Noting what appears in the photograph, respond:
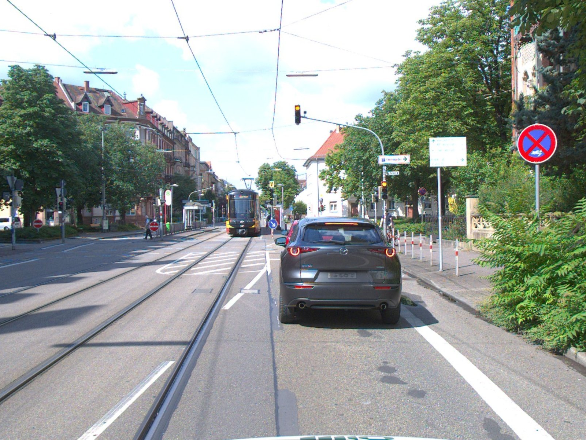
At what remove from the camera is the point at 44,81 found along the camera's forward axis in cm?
4811

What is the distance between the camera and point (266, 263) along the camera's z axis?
65.8 feet

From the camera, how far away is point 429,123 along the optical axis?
1361 inches

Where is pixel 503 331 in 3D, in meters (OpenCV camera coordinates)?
(2.97, 1.50, 8.24)

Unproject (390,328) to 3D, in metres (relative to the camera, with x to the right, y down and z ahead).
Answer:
(1.39, 1.47, 8.35)

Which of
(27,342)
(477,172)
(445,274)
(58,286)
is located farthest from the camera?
(477,172)

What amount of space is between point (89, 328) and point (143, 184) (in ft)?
211

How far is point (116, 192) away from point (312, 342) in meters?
62.8

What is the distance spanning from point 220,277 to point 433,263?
6.63 meters

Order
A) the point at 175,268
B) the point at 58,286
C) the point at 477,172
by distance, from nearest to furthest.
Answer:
the point at 58,286
the point at 175,268
the point at 477,172

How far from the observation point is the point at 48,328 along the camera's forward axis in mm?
8500

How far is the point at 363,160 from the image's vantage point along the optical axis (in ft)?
154

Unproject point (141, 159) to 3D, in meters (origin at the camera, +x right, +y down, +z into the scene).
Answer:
(-19.12, -7.31, 75.34)

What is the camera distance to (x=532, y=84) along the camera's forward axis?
1563 cm

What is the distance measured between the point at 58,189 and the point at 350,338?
159 ft

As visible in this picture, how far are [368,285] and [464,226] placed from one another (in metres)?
18.2

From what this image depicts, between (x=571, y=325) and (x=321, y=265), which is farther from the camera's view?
(x=321, y=265)

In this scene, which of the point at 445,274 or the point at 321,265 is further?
the point at 445,274

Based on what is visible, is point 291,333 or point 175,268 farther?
point 175,268

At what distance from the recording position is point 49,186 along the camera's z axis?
4808 centimetres

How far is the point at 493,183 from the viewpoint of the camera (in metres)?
22.3

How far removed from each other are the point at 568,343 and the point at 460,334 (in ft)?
4.83

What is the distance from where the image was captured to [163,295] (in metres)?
11.9
